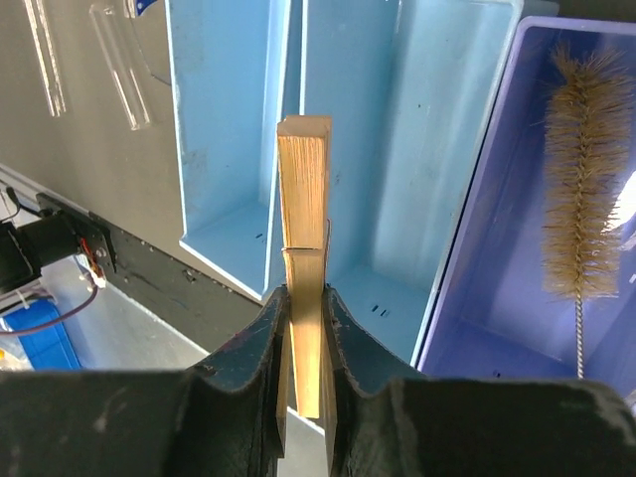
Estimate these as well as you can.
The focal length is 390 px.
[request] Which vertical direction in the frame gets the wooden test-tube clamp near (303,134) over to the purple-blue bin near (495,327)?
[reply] down
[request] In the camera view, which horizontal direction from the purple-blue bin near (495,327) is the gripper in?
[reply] left
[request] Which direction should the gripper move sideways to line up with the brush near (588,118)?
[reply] right
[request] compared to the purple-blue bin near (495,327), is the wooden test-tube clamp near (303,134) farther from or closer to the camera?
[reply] closer
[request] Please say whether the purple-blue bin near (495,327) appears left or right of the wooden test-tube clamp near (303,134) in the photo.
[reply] right
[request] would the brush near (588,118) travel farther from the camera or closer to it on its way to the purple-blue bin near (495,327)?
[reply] farther
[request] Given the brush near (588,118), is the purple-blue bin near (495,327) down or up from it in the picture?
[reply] down
